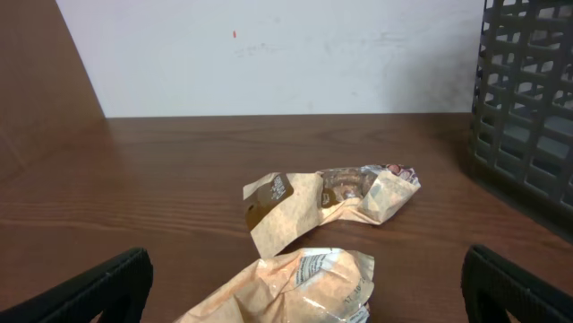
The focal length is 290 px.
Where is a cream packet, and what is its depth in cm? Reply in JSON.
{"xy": [295, 202], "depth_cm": 30.1}
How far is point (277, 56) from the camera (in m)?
0.57
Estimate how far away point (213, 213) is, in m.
0.37
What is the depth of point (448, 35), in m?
0.51
